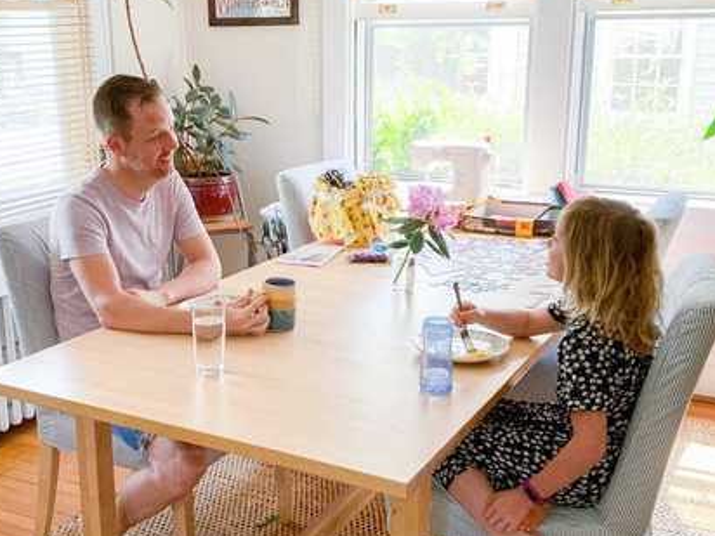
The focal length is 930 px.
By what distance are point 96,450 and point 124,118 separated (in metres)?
0.78

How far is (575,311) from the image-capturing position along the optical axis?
176 cm

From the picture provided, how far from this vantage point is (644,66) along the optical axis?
3539mm

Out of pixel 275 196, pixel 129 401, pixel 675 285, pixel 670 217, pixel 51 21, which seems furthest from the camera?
pixel 275 196

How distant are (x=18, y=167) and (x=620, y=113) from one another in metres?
2.26

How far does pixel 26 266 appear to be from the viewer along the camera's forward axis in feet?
7.15

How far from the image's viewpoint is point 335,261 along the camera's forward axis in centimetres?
268

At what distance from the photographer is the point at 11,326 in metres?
3.13

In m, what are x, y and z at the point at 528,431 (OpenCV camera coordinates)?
(0.35, 0.33, 1.91)

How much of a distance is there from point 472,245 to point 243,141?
1583 mm

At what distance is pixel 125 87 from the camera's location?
7.19 feet

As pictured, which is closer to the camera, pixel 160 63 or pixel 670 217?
pixel 670 217

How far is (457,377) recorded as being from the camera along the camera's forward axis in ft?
5.87

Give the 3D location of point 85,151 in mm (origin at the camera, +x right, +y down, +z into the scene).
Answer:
(-1097, -470, 3732)

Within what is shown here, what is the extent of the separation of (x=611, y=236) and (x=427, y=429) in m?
0.51

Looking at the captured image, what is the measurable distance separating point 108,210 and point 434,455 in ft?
3.79

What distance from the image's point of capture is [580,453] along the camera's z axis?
1.72m

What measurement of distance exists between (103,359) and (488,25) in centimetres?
241

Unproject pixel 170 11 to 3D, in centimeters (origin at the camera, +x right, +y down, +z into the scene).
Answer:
(-81, -112, 406)

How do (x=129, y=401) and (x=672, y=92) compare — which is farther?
(x=672, y=92)

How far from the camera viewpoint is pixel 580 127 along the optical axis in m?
3.66

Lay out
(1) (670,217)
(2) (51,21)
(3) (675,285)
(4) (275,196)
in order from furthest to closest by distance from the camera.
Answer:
(4) (275,196), (2) (51,21), (1) (670,217), (3) (675,285)

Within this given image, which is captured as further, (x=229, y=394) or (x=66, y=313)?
(x=66, y=313)
